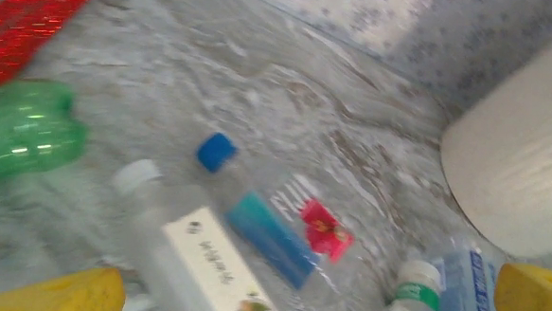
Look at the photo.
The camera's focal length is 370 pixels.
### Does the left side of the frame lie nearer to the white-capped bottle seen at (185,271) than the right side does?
yes

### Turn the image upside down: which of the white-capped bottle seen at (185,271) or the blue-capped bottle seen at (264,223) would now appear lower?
the blue-capped bottle

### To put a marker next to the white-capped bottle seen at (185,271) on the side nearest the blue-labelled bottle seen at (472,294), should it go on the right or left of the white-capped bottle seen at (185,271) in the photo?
right

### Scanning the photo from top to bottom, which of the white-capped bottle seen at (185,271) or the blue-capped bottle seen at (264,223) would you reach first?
the blue-capped bottle

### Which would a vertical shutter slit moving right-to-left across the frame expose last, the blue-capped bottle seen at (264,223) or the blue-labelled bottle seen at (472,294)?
the blue-capped bottle

